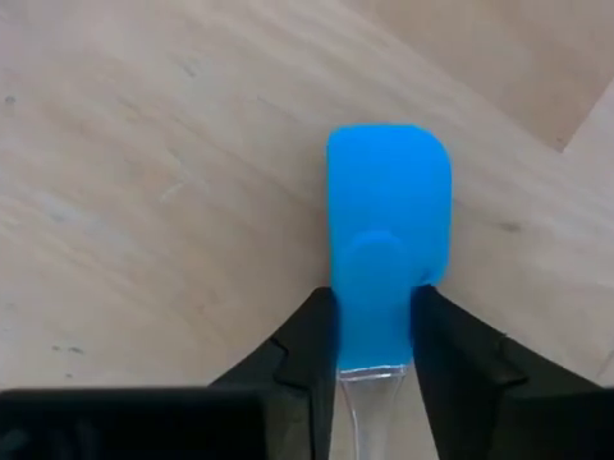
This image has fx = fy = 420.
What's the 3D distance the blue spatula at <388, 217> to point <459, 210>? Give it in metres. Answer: ~0.017m
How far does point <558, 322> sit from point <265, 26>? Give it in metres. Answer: ~0.101m
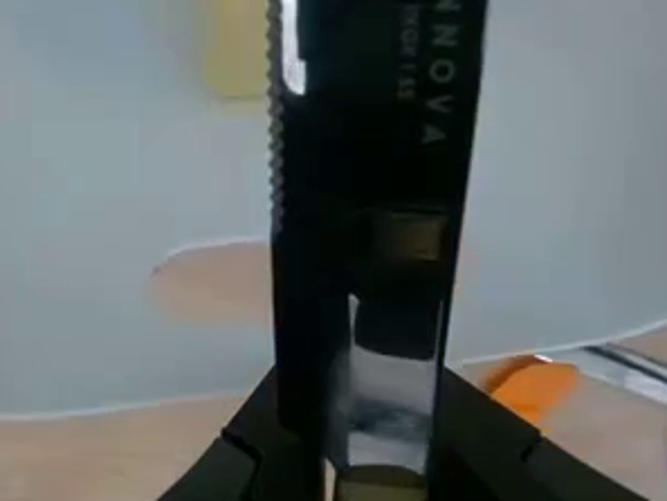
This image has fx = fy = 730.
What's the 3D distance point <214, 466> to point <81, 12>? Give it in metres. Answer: ~0.119m
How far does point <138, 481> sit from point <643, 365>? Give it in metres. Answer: ~0.223m
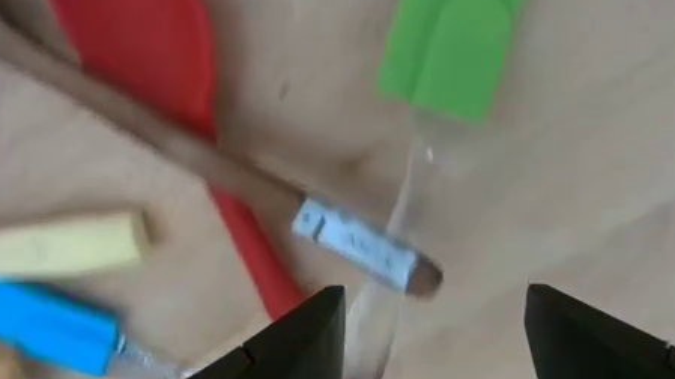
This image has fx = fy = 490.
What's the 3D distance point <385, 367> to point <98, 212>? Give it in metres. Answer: ~0.128m
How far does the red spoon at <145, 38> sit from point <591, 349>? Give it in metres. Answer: ~0.134m
